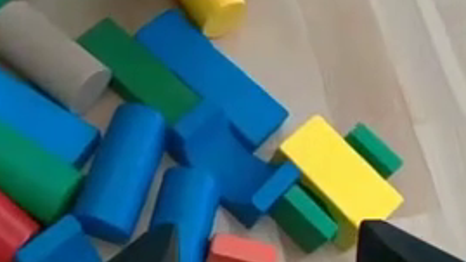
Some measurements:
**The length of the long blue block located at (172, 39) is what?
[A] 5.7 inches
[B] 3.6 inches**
B

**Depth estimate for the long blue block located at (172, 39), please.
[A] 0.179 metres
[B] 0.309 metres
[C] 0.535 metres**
B

